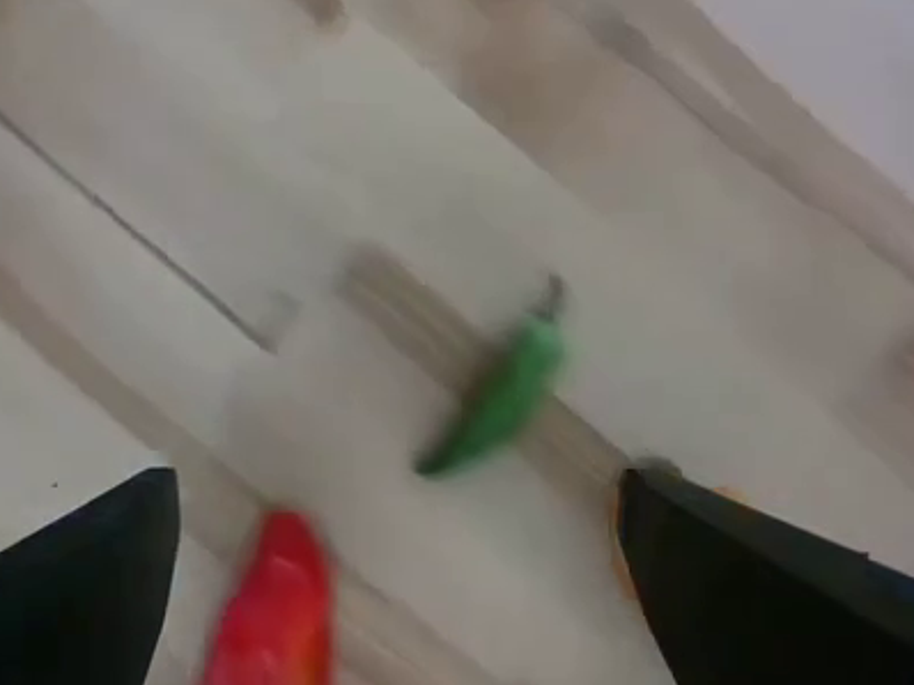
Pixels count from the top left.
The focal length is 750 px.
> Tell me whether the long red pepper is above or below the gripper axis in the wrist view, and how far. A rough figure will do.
Down 8 cm.
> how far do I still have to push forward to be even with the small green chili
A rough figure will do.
9 cm.
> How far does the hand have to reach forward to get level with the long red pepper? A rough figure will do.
6 cm.
